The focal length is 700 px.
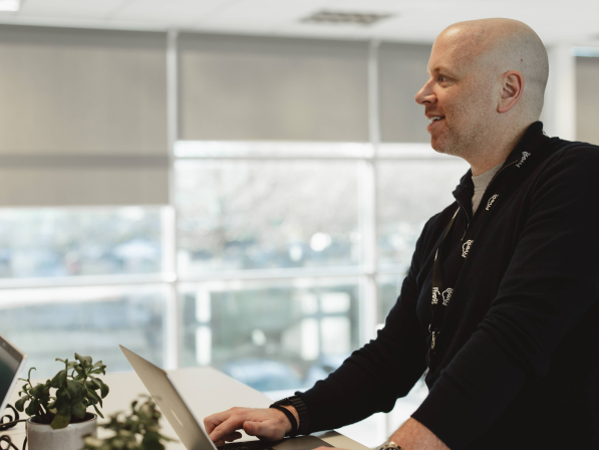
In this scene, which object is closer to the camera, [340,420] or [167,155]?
[340,420]

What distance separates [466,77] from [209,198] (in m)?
3.94

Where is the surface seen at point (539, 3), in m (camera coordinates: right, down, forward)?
(1.56, -1.44, 4.47)

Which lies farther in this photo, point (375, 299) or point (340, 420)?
point (375, 299)

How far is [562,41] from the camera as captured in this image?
5622 millimetres

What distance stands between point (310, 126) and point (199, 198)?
3.35 feet

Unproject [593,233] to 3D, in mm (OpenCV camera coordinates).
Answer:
(531, 15, 1243)

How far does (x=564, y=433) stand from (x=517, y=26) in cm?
86

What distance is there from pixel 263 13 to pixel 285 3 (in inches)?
11.3

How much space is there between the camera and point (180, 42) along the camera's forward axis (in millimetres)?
5126

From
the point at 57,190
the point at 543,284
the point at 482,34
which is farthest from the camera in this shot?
the point at 57,190

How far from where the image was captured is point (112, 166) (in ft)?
16.4

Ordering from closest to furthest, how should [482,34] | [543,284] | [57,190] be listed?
[543,284], [482,34], [57,190]

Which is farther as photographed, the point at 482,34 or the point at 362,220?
the point at 362,220

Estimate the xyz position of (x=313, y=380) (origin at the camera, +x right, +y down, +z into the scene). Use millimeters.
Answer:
(113, 1246, 5601)

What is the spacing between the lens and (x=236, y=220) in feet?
17.8

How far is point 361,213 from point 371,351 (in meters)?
4.01

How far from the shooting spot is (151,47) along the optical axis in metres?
5.09

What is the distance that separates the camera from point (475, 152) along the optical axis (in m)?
1.59

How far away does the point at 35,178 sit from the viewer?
4837 millimetres

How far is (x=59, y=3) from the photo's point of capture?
4.37 metres

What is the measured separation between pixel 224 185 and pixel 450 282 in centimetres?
395

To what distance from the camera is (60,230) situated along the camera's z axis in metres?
5.00
